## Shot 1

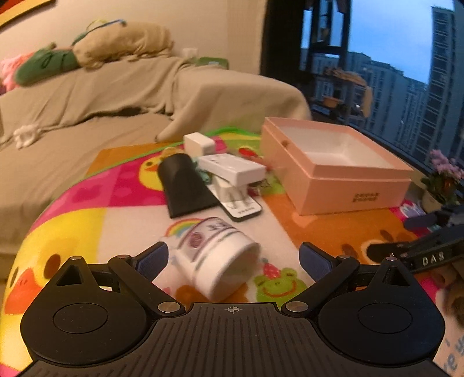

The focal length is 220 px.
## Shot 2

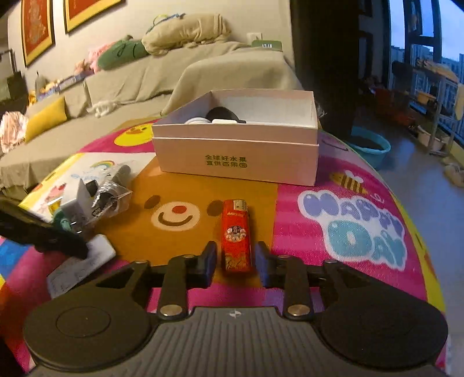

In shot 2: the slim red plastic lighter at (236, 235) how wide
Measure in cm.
About 2.3 centimetres.
